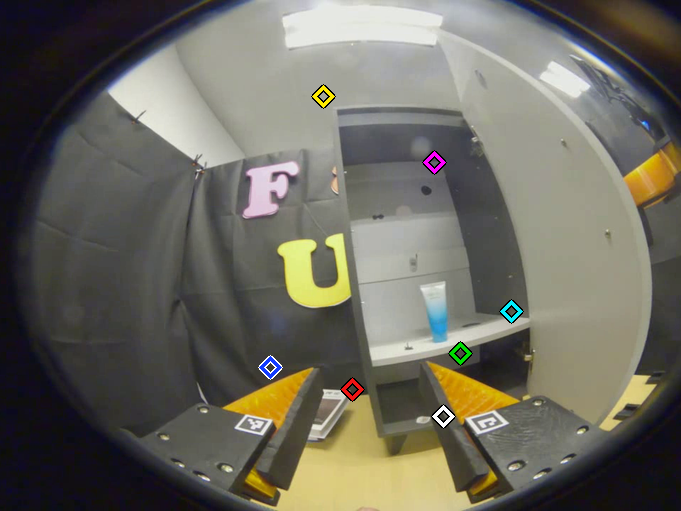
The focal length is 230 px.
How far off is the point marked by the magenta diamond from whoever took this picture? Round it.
79 centimetres
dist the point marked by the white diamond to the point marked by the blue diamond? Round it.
103 centimetres
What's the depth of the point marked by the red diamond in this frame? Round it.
86 centimetres
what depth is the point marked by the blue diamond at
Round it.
89 centimetres
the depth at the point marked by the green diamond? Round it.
62 centimetres
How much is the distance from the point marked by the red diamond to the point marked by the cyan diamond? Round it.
78 centimetres
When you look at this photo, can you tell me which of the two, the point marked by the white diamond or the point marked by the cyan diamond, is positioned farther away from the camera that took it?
the point marked by the cyan diamond
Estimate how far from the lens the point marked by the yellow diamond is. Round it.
167 centimetres
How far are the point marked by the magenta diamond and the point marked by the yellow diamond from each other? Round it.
167 centimetres
